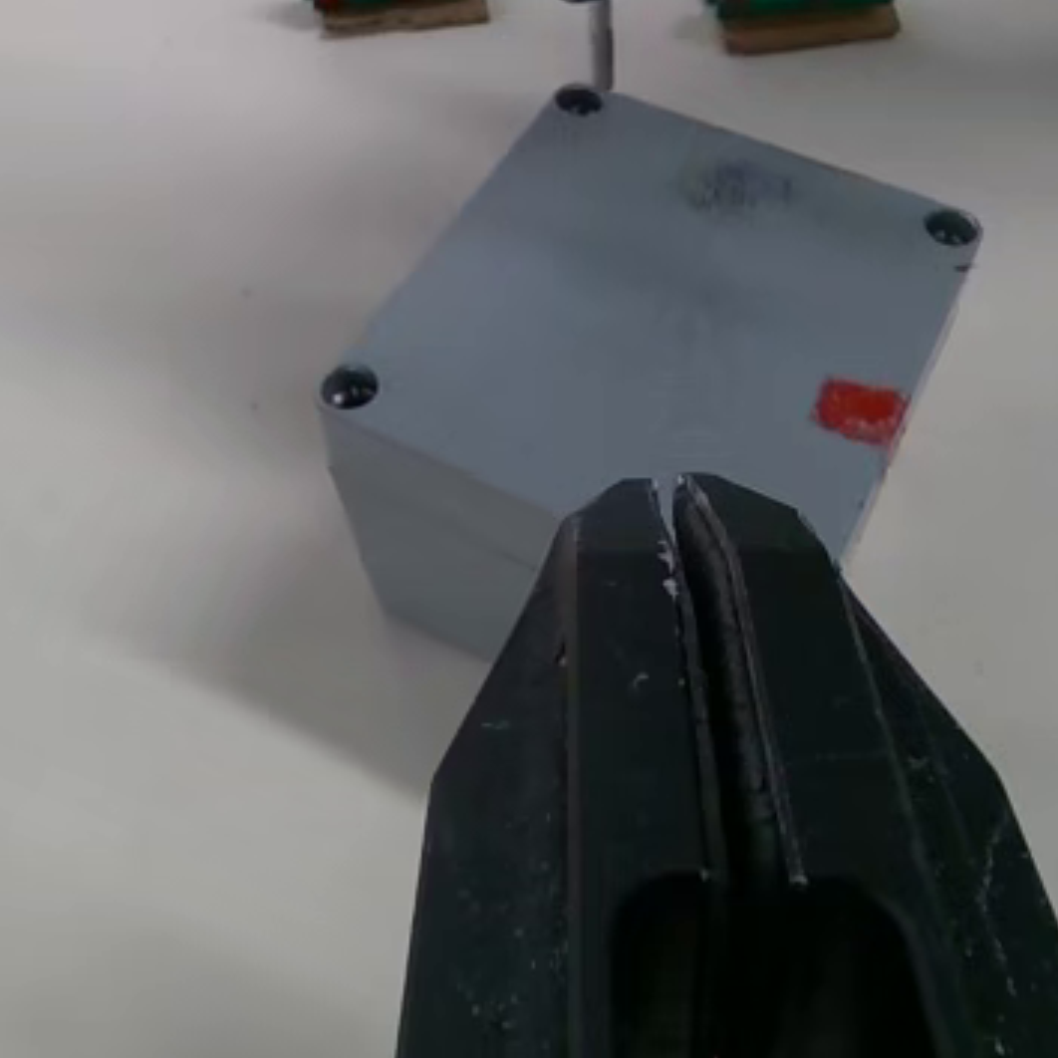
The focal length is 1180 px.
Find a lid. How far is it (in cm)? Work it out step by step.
Position in the image: (685, 297)
Edge pixels: (423, 266), (896, 444)
Size in pixels = sqrt((896 - 423)**2 + (444 - 266)**2) = 505 px
Physical size ~ 7.1 cm
Depth = focal length * physical size / size in pixels = 1180 * 7.1 / 505 = 16.6 cm
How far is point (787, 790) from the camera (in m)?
0.060
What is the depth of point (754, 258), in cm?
17.6
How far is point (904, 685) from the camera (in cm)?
6.9
